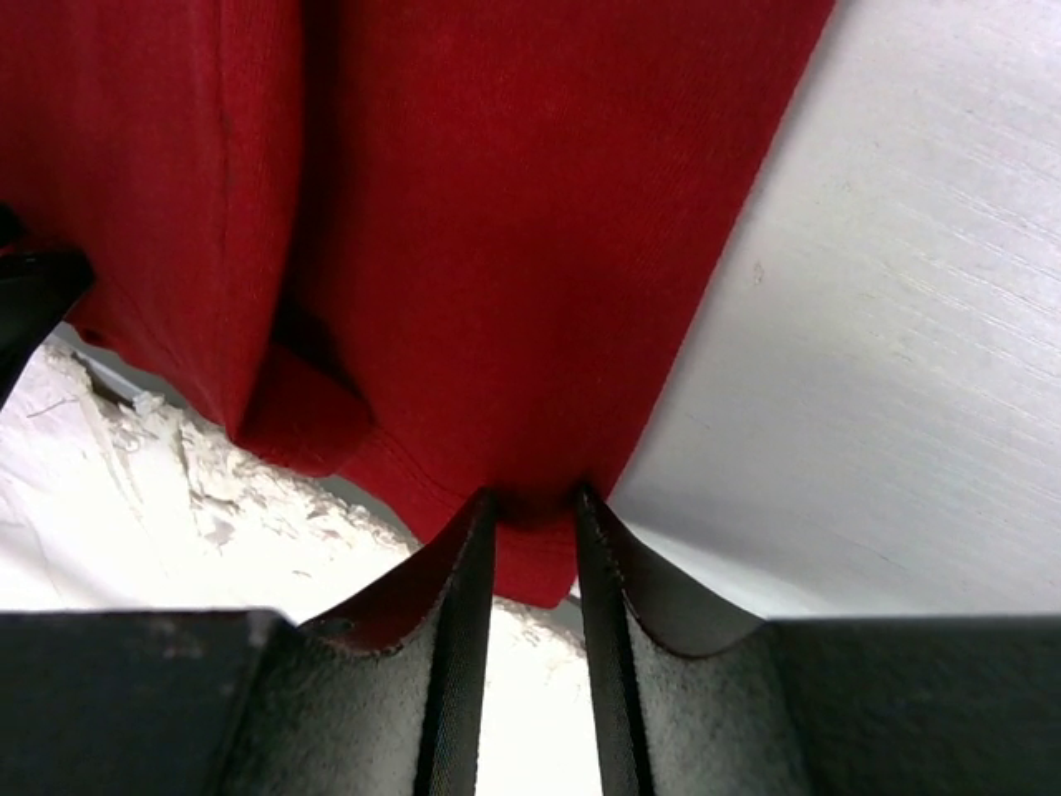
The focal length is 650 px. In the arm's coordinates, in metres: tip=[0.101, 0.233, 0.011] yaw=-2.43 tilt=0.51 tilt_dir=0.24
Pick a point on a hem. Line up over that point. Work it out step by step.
Hem: at (534, 566)
Where the gripper would land: (537, 486)
Offset right in the picture: about 0.001 m
Offset up in the picture: about -0.023 m
Picture right, in the arm's axes = (cos(yaw), sin(yaw)) = (cos(-2.43), sin(-2.43)) = (-0.757, -0.653)
Picture up, in the arm's axes = (-sin(yaw), cos(yaw)) = (0.653, -0.757)
Move = offset right * picture right + offset up * picture up = 0.001 * (-0.757, -0.653) + (-0.023) * (0.653, -0.757) = (-0.016, 0.017) m
Target = tip + move = (0.101, 0.233) + (-0.016, 0.017) = (0.085, 0.250) m
Length of the move = sqrt((-0.016)^2 + 0.017^2) = 0.023 m
Lined up before moving (within 0.02 m)? 0.023 >= 0.02, so no
